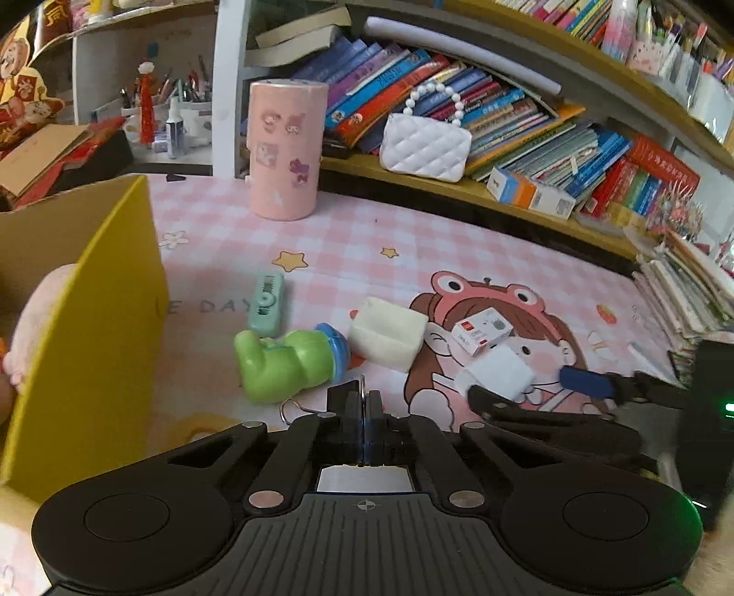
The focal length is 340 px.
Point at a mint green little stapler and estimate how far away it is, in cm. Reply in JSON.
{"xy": [266, 303], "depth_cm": 26.4}
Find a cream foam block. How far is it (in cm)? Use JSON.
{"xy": [388, 333], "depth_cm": 24.9}
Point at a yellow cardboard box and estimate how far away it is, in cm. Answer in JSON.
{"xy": [92, 321], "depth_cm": 12.4}
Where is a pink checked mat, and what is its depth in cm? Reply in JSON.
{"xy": [459, 257], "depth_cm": 40.4}
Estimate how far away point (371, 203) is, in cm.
46.5
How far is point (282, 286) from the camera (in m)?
0.29
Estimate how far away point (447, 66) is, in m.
0.41
